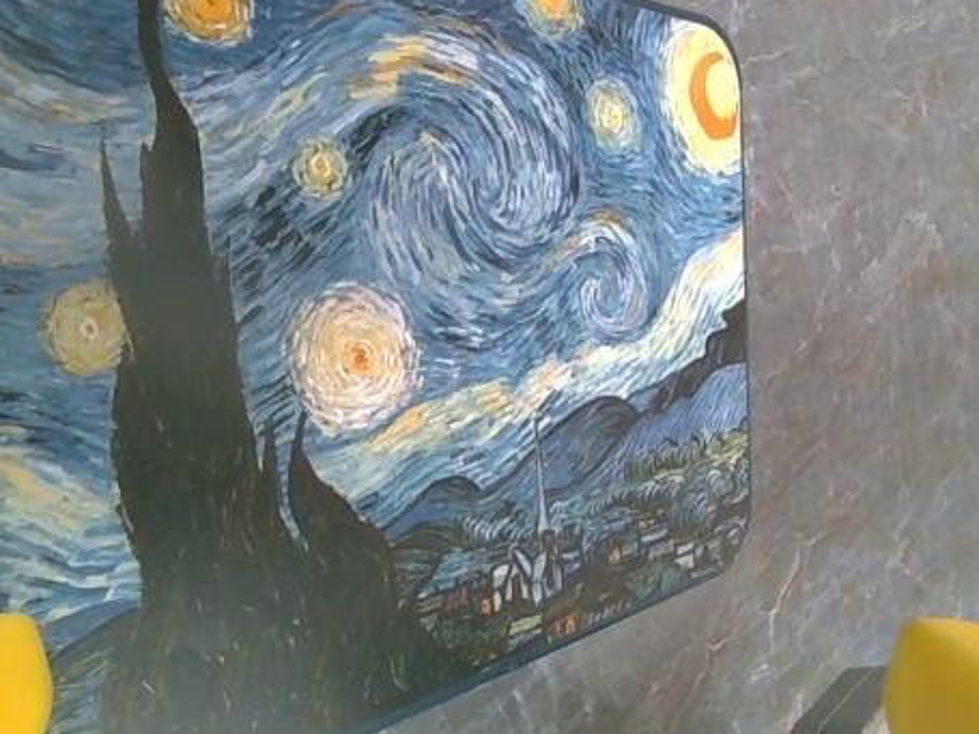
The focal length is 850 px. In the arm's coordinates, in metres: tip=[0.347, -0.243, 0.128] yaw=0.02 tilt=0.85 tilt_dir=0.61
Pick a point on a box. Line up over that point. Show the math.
Box: pixel (315, 317)
Where the gripper would land: (276, 578)
Error right in the picture ≈ 0.007 m
Error up in the picture ≈ 0.038 m
Picture right, in the arm's axes = (cos(yaw), sin(yaw)) = (cos(0.02), sin(0.02)) = (1.000, 0.020)
Picture up, in the arm's axes = (-sin(yaw), cos(yaw)) = (-0.020, 1.000)
Move = error right × picture right + error up × picture up = 0.007 × (1.000, 0.020) + 0.038 × (-0.020, 1.000) = (0.006, 0.038) m
New position = tip + move = (0.347, -0.243) + (0.006, 0.038) = (0.353, -0.205) m
Distance to move = √(0.006² + 0.038²) = 0.038 m
Lined up already (within 0.02 m)? 0.038 ≥ 0.02, so no
